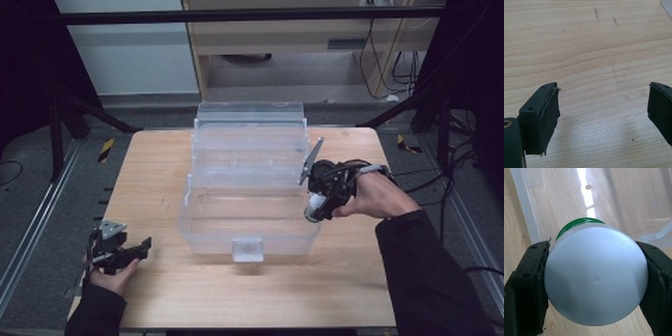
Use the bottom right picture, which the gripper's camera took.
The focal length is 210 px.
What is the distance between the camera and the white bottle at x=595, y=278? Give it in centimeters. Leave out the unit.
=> 8.2
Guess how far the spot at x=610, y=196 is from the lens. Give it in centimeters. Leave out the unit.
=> 26.9
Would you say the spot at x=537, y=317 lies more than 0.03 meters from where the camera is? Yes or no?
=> Yes
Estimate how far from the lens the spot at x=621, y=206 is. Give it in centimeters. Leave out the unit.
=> 27.2
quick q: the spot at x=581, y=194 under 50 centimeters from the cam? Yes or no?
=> Yes
